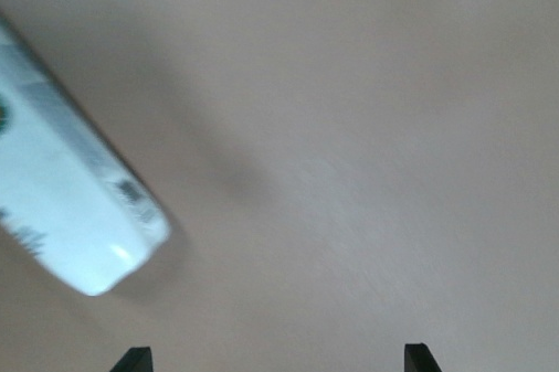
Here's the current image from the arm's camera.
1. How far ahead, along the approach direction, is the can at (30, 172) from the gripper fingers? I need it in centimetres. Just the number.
7.0
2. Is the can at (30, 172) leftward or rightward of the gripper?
left
